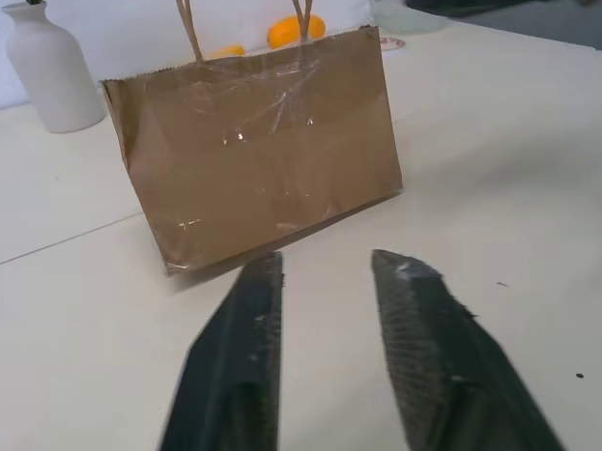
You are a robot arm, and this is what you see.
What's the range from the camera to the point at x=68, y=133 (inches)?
19.5

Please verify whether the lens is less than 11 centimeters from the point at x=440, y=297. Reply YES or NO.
YES

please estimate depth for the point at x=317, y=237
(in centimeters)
29.5

